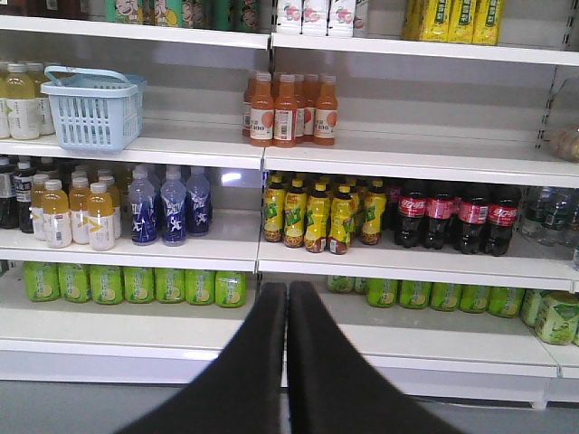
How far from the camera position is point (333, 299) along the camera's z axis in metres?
1.324

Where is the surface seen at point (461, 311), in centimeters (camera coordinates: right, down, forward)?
(58.5, 36.2, 150.7)

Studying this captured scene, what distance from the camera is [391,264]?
1.281 metres

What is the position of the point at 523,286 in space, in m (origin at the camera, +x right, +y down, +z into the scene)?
(0.667, 0.234, 1.272)

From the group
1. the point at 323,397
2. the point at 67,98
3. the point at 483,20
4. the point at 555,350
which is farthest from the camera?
the point at 555,350

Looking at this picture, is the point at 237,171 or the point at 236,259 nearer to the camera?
the point at 236,259

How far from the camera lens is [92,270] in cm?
139.5

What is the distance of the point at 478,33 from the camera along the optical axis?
1128 millimetres

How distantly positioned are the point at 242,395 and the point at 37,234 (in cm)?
139.0

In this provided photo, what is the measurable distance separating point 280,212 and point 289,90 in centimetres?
35.4

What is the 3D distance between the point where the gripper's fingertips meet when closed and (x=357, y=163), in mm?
1059

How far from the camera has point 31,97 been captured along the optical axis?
1.128 m

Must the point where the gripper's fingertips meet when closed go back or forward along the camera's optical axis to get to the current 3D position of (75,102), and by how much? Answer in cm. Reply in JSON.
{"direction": "forward", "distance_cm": 91.3}

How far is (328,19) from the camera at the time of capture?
3.707 feet

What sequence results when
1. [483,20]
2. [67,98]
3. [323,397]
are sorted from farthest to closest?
[483,20], [67,98], [323,397]

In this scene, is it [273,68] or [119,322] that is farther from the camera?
[273,68]

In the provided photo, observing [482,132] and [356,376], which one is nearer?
[356,376]

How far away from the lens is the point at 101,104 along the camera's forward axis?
3.407 feet

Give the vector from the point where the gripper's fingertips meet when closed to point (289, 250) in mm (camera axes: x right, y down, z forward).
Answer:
(5, 92, 1025)

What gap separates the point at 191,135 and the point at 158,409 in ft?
4.320

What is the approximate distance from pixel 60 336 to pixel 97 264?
27.9cm

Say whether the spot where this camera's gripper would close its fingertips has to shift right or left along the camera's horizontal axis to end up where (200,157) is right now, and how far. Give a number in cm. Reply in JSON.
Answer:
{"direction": "left", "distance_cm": 22.2}

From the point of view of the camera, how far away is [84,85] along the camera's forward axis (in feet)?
3.873

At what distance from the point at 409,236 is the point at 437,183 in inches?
7.06

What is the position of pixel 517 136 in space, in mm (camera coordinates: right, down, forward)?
(752, -221, 1471)

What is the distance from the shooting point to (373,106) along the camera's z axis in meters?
1.450

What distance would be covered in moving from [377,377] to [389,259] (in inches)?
49.91
